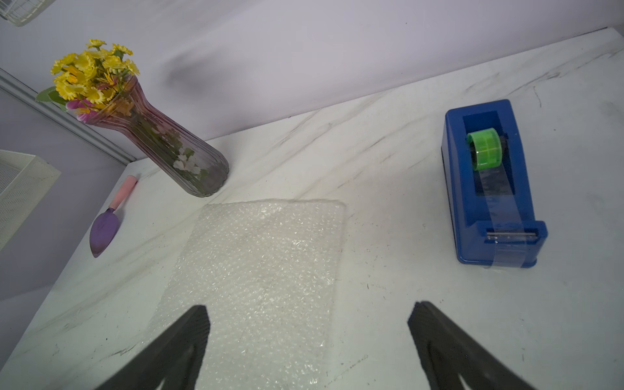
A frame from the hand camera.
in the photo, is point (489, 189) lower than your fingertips no
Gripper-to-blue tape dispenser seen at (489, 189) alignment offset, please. 16.2 cm right, 0.1 cm up
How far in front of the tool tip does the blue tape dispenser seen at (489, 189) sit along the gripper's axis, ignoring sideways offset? 11.6 cm
